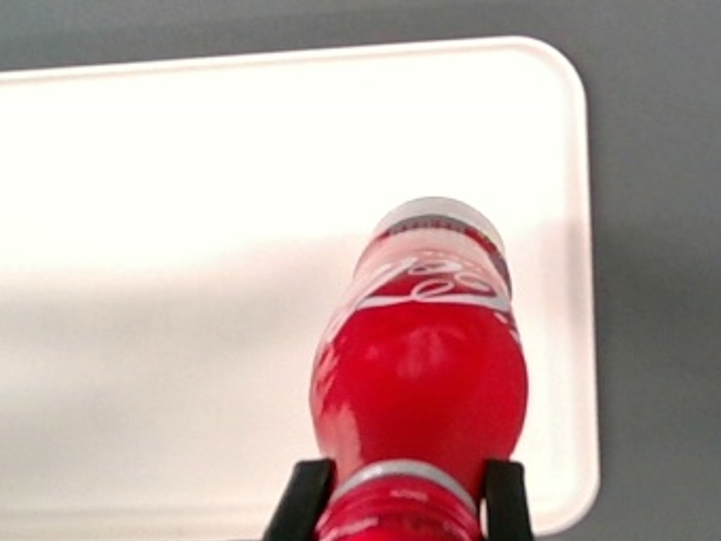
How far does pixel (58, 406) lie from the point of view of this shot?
Around 18.9 inches
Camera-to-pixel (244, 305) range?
Around 17.7 inches
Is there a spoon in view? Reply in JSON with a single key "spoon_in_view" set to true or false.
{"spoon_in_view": false}
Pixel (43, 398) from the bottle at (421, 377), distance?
Around 14.7 inches
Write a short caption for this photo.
Gripper holding a bottle over a tray
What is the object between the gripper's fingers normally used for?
Holding a drink
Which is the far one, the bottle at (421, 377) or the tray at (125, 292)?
The tray
